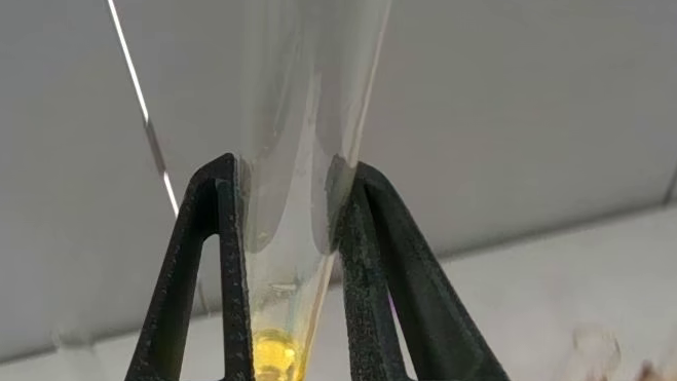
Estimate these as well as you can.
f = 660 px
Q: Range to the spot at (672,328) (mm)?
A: 522 mm.
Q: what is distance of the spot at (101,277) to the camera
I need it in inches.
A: 19.3 in from the camera.
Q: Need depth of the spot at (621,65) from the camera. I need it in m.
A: Looks like 0.485 m.
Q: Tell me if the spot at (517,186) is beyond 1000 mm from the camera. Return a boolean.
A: false
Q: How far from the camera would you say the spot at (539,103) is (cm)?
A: The depth is 48.9 cm.
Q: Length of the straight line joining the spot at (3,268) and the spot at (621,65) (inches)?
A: Roughly 18.1 in in a straight line.
